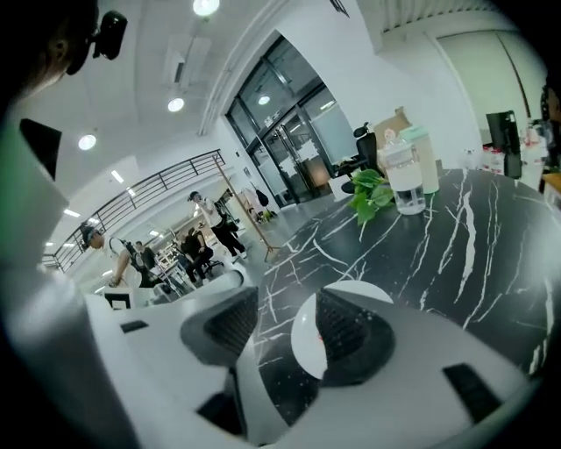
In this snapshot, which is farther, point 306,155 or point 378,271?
point 306,155

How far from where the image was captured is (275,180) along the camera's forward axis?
177.63 inches

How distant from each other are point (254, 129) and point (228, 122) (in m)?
1.245

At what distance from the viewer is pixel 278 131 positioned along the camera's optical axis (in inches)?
136.21

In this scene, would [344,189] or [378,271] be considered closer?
[378,271]

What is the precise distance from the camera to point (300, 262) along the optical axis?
1.178 feet

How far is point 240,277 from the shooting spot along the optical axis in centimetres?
15.9

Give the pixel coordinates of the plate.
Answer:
[307,352]

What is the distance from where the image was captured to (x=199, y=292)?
0.125 metres

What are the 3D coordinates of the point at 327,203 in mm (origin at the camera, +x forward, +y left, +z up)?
(3064, -1063, 489)

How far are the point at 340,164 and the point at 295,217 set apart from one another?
163.0cm

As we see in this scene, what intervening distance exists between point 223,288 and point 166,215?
17.560 ft

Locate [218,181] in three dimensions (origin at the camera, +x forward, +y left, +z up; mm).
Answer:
(4625, 2464, 1582)

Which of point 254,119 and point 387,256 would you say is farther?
point 254,119

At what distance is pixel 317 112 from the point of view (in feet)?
8.566

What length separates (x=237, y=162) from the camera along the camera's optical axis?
4.452m

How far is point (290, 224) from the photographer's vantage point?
3.096 meters

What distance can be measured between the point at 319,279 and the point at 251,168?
479.2cm
